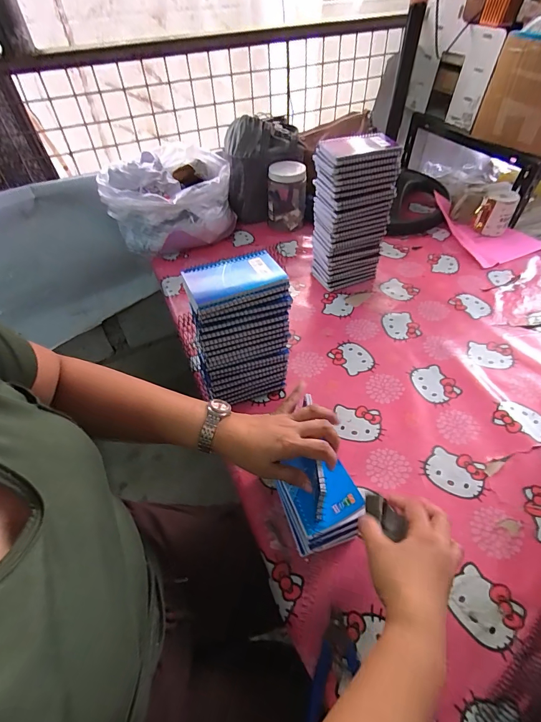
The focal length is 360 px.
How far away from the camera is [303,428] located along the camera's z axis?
42.2cm

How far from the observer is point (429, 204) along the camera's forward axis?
1100 mm

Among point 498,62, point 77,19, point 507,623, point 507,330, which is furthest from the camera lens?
point 77,19

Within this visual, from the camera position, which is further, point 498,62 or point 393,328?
point 498,62

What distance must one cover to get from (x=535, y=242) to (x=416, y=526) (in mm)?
901

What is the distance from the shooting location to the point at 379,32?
1011 mm

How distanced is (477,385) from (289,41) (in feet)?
3.209

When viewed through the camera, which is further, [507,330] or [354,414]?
[507,330]

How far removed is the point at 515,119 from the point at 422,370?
0.707 meters

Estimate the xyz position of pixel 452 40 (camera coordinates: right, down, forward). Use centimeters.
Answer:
(49.3, -86.9, 97.5)

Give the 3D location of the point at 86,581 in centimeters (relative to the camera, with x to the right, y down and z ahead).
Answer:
(-11.8, 14.1, 23.1)

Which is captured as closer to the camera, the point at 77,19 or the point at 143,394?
the point at 143,394

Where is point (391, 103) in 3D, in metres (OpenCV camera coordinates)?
(0.391, -0.829, 1.159)

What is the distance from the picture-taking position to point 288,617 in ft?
1.393

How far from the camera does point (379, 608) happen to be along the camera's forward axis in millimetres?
427

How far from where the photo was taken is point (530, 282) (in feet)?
2.707

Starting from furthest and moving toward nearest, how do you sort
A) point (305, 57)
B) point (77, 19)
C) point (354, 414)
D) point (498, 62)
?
point (77, 19) → point (305, 57) → point (498, 62) → point (354, 414)

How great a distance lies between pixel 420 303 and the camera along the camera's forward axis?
791 millimetres

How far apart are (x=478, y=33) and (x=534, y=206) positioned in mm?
501

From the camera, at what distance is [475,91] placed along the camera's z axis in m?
0.972

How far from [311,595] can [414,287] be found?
0.669m

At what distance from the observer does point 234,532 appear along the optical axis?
1.696ft
